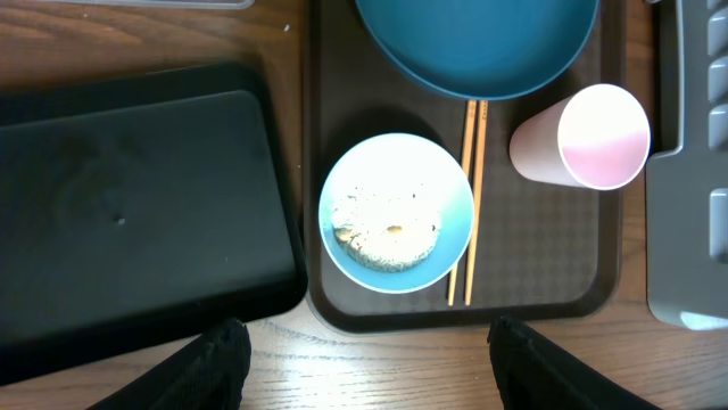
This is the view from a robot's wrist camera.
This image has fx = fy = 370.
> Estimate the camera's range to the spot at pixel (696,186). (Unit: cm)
about 32.7 cm
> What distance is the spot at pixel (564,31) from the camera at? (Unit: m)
about 0.307 m
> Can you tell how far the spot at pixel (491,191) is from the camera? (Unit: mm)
about 343 mm
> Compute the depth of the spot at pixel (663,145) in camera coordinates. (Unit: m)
about 0.367 m
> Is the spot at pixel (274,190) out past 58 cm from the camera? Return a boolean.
false
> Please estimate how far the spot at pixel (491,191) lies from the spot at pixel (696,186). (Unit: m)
about 0.180 m
